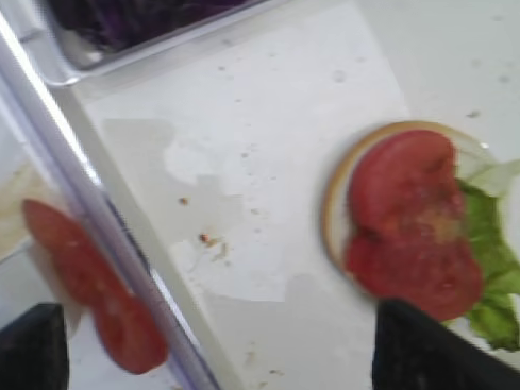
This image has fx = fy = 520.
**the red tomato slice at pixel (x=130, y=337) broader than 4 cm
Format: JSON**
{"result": false}

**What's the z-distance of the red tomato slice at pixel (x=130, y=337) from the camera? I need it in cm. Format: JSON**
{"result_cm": 21.8}

